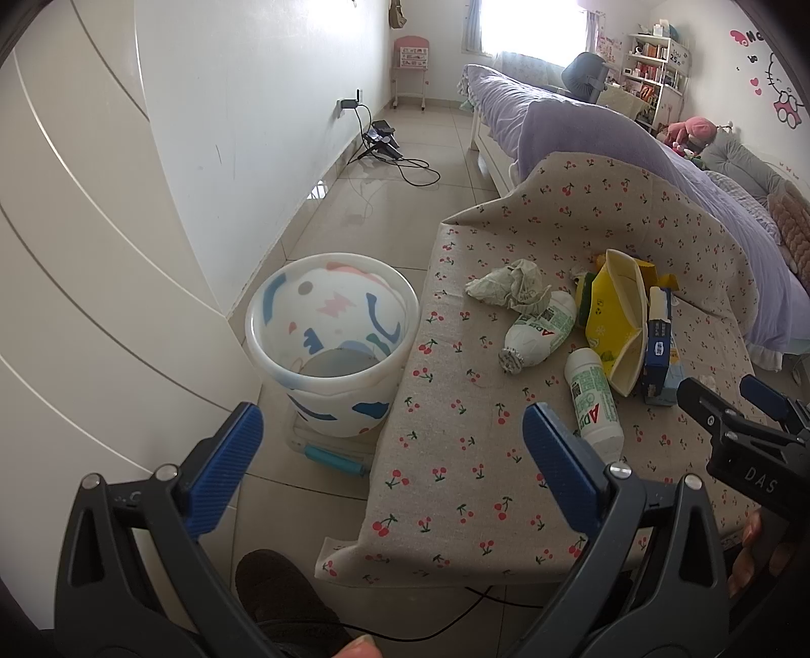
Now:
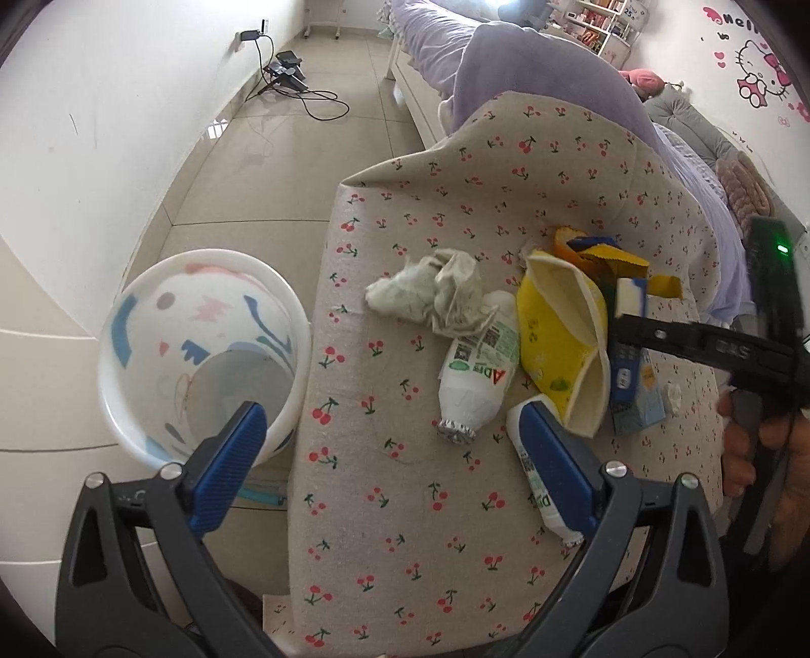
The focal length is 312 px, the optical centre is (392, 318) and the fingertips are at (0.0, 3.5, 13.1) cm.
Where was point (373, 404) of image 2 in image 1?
[461, 347]
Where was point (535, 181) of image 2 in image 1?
[577, 217]
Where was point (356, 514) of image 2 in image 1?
[440, 416]
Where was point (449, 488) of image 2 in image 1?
[511, 410]
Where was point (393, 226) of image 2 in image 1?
[478, 249]
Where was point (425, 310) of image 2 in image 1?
[506, 296]
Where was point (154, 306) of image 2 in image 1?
[295, 290]
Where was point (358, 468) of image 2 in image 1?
[446, 385]
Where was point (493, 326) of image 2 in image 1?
[549, 308]
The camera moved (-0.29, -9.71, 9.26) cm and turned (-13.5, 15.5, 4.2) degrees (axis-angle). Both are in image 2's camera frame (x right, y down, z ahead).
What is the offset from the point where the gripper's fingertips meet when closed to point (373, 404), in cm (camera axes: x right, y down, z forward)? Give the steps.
Match in image 1: (461, 347)
Lens distortion: small
With the camera's turn undone = (461, 347) rotated by (13.5, -15.5, -4.2) degrees = (375, 271)
Parallax in y = 271 - 404 = -133 px
Pixels from centre = 271 - 318 = -47 px
Depth = (focal length × move down - pixels from centre × move ahead) / parallax = (312 × (-9.71) - (-47) × 9.26) / (-133) = (-3029.52 - (-435.22)) / (-133) = -2594.3 / (-133) = 19.5 cm
Right of the camera = (x - centre x) × depth / focal length = (373 - 392) × 19.5 / 312 = -1.2 cm
Down from the camera = (y - centre y) × depth / focal length = (404 - 318) × 19.5 / 312 = 5.4 cm
From the fingertips = (right, down, depth) - fingertips = (-1.2, 5.4, 19.5) - (0.0, 3.5, 13.1) = (-1.2, 1.9, 6.4) cm
Would the fingertips close on that exact spot? no
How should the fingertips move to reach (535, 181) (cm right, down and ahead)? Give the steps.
Match in image 1: (577, 217)
Lens distortion: too large to triangulate
Depth by eye ≈ 25.6 cm
Right of the camera ≈ 13.8 cm
Down from the camera ≈ -13.1 cm
From the fingertips = (right, down, depth) - fingertips = (13.8, -13.1, 25.6) - (0.0, 3.5, 13.1) = (13.8, -16.6, 12.5) cm
Would the fingertips close on that exact spot? no
